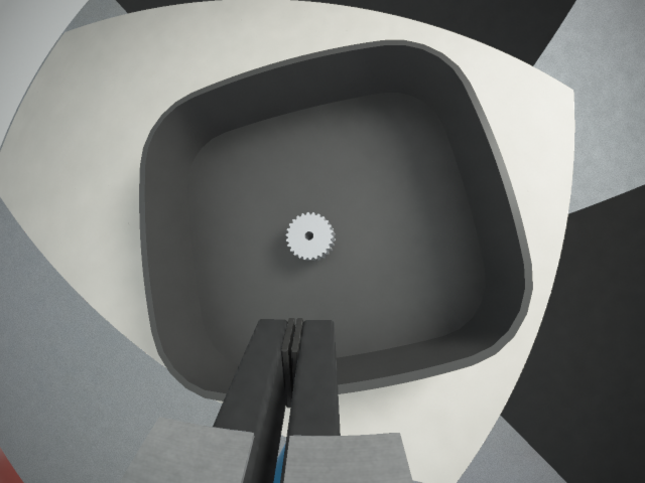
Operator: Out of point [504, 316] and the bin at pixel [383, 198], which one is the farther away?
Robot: Probably the bin at pixel [383, 198].
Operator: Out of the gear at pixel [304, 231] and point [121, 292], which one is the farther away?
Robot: Probably point [121, 292].
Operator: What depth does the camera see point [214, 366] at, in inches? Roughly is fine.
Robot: That's 9 in.
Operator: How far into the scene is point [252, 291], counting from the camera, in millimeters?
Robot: It's 267 mm away.
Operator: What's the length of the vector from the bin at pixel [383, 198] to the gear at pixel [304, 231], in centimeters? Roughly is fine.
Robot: 8 cm or so.
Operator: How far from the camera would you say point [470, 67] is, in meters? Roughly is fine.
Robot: Maybe 0.27 m.
